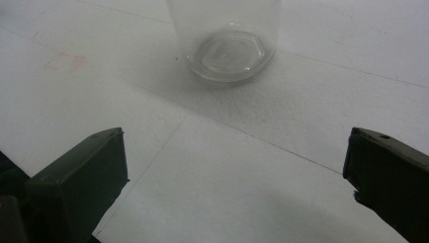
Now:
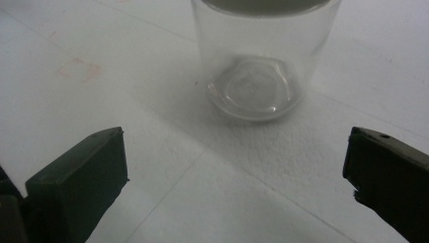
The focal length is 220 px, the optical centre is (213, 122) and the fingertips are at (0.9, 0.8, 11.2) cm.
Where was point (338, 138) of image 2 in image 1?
[308, 87]
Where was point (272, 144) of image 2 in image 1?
[249, 100]
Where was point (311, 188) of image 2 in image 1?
[286, 131]
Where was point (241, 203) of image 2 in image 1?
[225, 151]
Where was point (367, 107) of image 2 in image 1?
[332, 59]
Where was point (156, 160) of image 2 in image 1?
[146, 127]
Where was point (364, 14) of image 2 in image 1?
out of view
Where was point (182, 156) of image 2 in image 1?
[169, 120]
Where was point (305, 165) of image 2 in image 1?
[279, 113]
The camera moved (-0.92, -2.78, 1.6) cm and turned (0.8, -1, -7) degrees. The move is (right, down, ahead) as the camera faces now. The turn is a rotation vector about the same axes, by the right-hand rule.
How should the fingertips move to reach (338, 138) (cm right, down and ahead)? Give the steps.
Same point in image 1: (308, 87)
Lens distortion: small
Without the rotation = (308, 87) rotated by (-0.8, 1, 7) degrees = (316, 102)
Disparity in y = 102 - 138 = -36 px
Pixels from centre = 102 - 122 = -20 px
Depth = (focal length * move down - pixels from centre * move ahead) / disparity = (220 * (-2.78) - (-20) * 1.6) / (-36) = (-611.6 - (-32)) / (-36) = -579.6 / (-36) = 16.1 cm
Right of the camera = (x - centre x) * depth / focal length = (338 - 213) * 16.1 / 220 = 9.1 cm
Down from the camera = (y - centre y) * depth / focal length = (138 - 122) * 16.1 / 220 = 1.2 cm
Offset = (right, down, depth) - fingertips = (9.1, 1.2, 16.1) - (0.9, 0.8, 11.2) = (8.2, 0.4, 4.9) cm
Between the fingers? no
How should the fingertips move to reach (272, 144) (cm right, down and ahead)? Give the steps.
Same point in image 1: (249, 100)
Lens distortion: small
Without the rotation = (249, 100) rotated by (-0.8, 1, 7) degrees = (255, 108)
Disparity in y = 108 - 144 = -36 px
Pixels from centre = 108 - 122 = -14 px
Depth = (focal length * move down - pixels from centre * move ahead) / disparity = (220 * (-2.78) - (-14) * 1.6) / (-36) = (-611.6 - (-22.4)) / (-36) = -589.2 / (-36) = 16.4 cm
Right of the camera = (x - centre x) * depth / focal length = (272 - 213) * 16.4 / 220 = 4.4 cm
Down from the camera = (y - centre y) * depth / focal length = (144 - 122) * 16.4 / 220 = 1.6 cm
Offset = (right, down, depth) - fingertips = (4.4, 1.6, 16.4) - (0.9, 0.8, 11.2) = (3.5, 0.8, 5.2) cm
Between the fingers? no
